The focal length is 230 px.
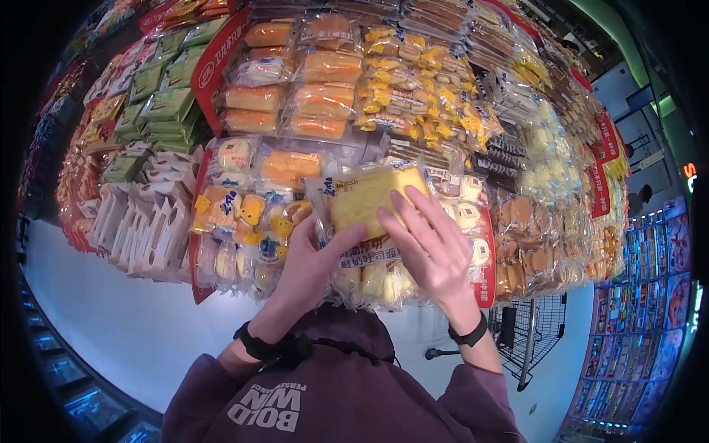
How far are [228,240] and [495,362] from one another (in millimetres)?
496

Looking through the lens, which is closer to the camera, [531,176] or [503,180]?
[531,176]

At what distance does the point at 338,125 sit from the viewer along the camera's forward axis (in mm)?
359

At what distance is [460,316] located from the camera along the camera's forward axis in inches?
10.62

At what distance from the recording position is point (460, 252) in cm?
21.4

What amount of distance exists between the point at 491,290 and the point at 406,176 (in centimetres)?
35.0

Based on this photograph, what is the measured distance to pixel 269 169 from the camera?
321 millimetres

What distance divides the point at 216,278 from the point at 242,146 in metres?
0.23

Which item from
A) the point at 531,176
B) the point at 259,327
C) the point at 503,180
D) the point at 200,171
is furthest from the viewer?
the point at 503,180

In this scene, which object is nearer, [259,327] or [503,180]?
[259,327]

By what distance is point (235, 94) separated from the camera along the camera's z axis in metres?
0.27

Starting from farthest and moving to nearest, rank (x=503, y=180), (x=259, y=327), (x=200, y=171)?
(x=503, y=180) > (x=200, y=171) > (x=259, y=327)

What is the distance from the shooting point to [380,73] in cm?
29.6

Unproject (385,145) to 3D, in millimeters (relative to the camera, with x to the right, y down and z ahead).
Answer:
(40, -151, 395)

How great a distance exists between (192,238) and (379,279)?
331 mm

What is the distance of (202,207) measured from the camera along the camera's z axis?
0.921ft

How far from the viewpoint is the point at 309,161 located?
1.091ft

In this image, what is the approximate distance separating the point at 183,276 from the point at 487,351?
0.51 m

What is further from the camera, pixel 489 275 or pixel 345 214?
pixel 489 275

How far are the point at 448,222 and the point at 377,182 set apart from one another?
0.09 metres

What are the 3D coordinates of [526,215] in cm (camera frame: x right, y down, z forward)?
(36.1, -2.9, 41.0)

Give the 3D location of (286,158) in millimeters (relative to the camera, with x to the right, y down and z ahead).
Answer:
(-122, -111, 335)

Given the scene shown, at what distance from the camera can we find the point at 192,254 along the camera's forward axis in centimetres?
29.9
